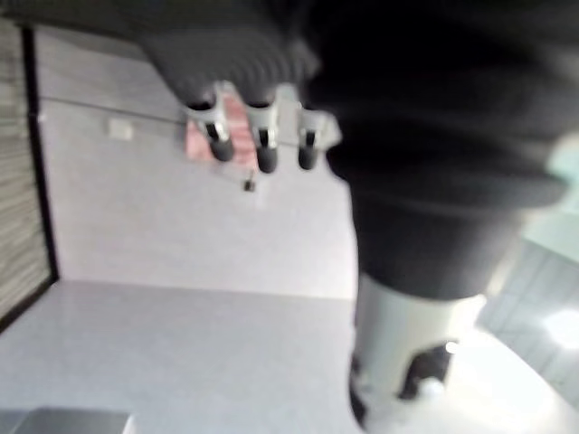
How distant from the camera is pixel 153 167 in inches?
49.26

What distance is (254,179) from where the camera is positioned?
1.330 metres

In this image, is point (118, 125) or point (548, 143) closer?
point (548, 143)

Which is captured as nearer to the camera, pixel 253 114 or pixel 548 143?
pixel 548 143

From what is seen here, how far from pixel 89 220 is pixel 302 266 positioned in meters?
1.089

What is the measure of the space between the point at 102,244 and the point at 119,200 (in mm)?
260

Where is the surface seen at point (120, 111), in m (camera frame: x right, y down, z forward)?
(-0.736, -0.476, 1.142)

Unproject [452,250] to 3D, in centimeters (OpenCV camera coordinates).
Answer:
(3.6, 0.6, 6.2)

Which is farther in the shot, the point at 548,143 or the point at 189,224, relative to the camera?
the point at 189,224

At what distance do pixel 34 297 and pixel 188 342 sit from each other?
2.318 ft

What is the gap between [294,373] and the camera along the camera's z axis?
1088 millimetres

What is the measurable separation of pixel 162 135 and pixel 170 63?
130.5 cm

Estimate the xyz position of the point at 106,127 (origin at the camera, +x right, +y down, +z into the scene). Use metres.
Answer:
(-0.805, -0.416, 1.154)

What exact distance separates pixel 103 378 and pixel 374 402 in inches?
44.80

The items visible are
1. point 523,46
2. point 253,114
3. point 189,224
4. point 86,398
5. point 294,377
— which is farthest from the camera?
point 189,224

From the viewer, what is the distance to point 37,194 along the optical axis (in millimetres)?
1122

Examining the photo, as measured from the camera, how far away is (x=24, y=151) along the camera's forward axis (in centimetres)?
101.6

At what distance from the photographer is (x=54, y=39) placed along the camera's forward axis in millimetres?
1006

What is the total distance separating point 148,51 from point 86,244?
5.312 feet

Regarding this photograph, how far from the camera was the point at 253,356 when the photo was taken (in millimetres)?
1119

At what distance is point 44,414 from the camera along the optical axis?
29.9cm

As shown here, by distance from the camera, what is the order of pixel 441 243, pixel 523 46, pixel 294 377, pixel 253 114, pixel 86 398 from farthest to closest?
pixel 294 377
pixel 86 398
pixel 253 114
pixel 441 243
pixel 523 46

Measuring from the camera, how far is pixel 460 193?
54mm
